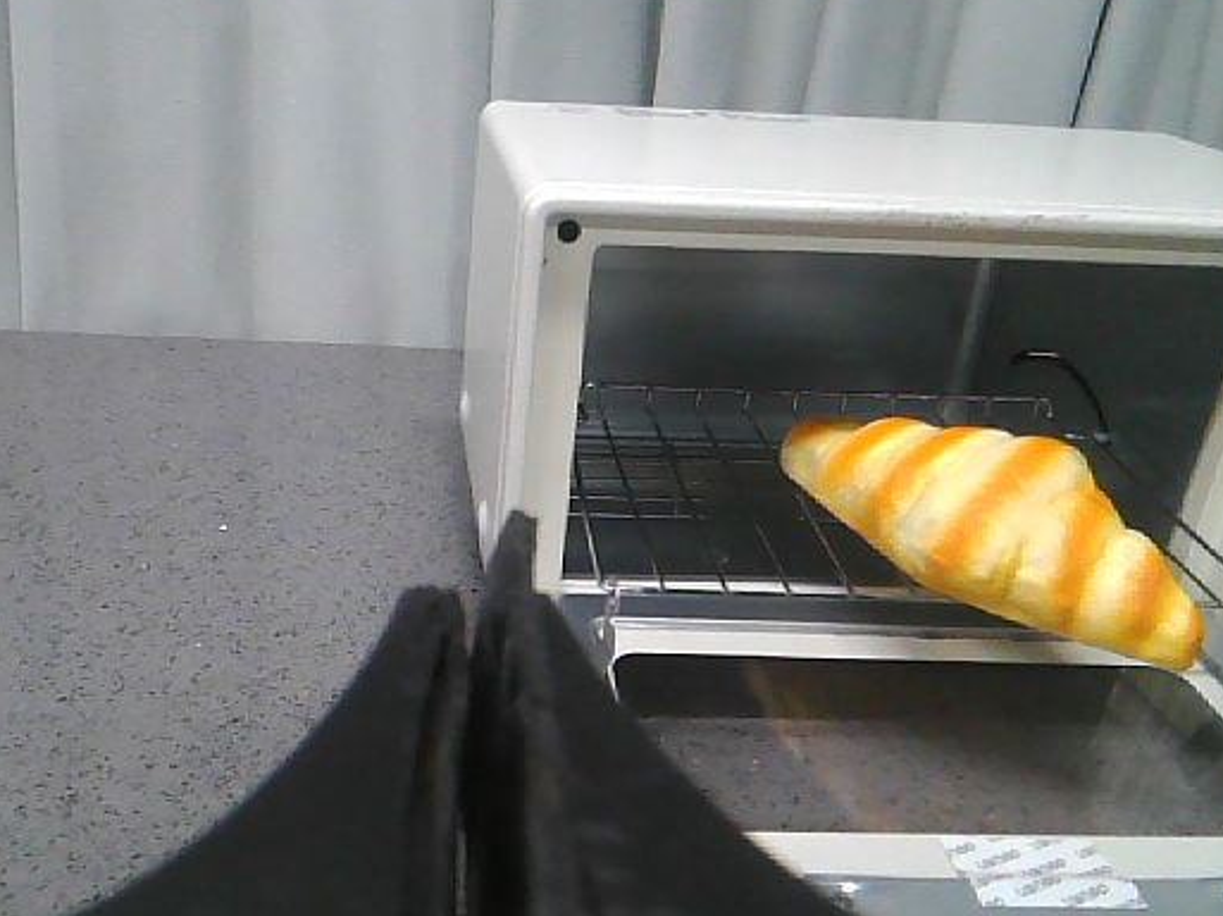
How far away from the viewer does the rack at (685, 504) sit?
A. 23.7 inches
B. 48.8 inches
A

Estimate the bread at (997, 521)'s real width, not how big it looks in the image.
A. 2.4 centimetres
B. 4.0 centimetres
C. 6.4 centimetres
C

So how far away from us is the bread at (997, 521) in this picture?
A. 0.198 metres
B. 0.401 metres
B

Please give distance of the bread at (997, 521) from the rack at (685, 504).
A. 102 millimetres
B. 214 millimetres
B

